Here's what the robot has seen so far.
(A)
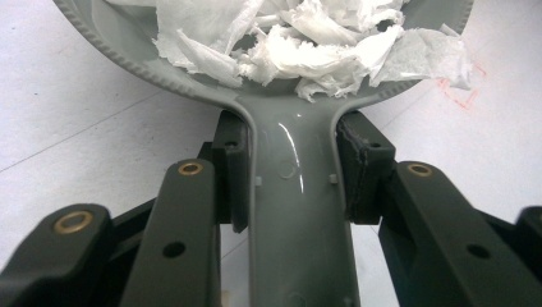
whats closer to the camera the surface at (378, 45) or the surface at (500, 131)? The surface at (378, 45)
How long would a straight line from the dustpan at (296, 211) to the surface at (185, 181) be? 3.3 centimeters
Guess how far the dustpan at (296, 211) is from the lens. 8.1 centimeters
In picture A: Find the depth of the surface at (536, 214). 6.1 centimeters
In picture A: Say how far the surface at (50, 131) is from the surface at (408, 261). 15.9 centimeters
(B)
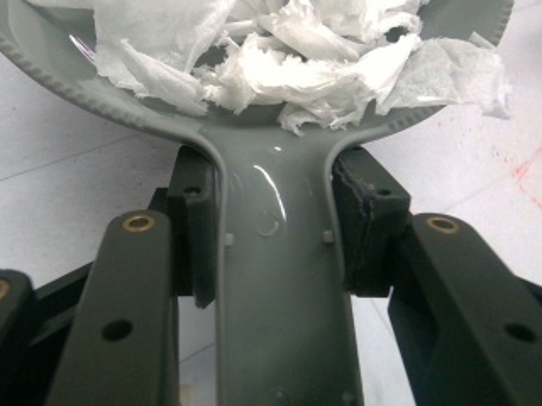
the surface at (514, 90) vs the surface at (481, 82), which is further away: The surface at (514, 90)
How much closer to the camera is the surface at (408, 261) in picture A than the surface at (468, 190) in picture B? 12.5 centimeters
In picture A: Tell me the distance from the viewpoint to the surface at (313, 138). 9.2 centimeters
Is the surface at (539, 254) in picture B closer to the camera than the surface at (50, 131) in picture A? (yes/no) No
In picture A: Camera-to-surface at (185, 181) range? 7.0 centimeters
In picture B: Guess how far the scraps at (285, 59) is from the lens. 10.2 centimeters
